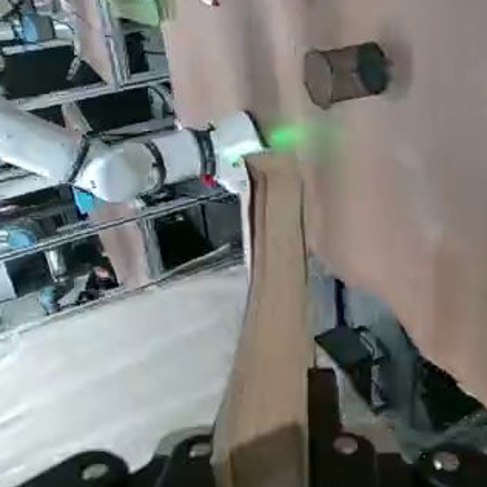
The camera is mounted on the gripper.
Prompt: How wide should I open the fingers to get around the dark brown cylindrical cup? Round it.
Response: 8 centimetres

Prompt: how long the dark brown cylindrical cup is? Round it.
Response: 13 centimetres

